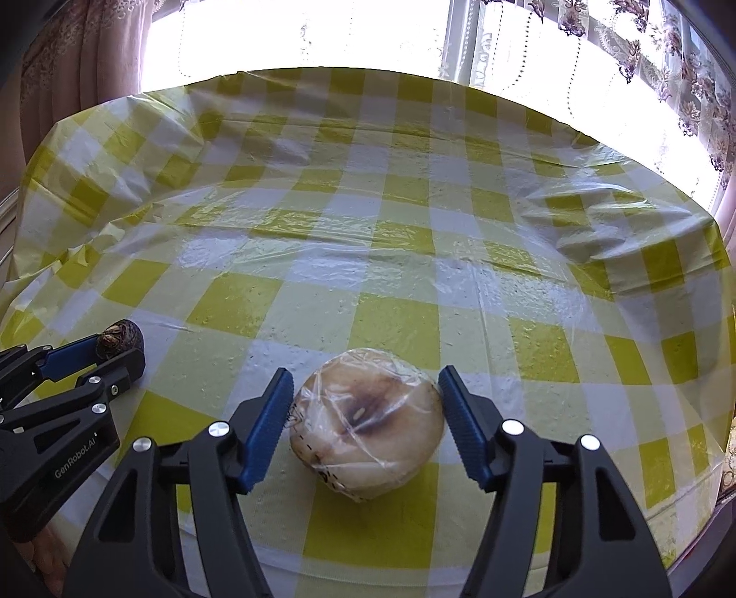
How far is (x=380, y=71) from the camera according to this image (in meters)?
0.355

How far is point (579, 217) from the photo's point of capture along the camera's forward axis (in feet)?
0.936

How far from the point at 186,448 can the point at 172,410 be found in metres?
0.079

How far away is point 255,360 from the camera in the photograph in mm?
154

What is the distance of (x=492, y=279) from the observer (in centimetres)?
22.7

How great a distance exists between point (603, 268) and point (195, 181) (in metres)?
0.556

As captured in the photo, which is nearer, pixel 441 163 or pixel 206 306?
pixel 206 306

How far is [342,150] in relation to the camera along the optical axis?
1.196ft

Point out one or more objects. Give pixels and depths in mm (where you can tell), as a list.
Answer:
- cloth (414, 207): 311 mm
- wrapped fruit (368, 422): 101 mm
- ball fruit (117, 336)

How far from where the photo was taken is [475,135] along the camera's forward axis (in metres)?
0.368

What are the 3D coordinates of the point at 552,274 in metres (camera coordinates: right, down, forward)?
(0.193, -0.030, 0.248)

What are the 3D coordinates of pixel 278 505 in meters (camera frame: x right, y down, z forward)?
(-0.040, 0.092, 0.100)

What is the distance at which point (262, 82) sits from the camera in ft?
1.177

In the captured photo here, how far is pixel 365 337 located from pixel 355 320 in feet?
0.050

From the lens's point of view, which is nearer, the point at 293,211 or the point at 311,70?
the point at 293,211

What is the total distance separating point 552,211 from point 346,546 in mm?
408

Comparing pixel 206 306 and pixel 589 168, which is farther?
pixel 589 168

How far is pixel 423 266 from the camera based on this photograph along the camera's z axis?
229 mm
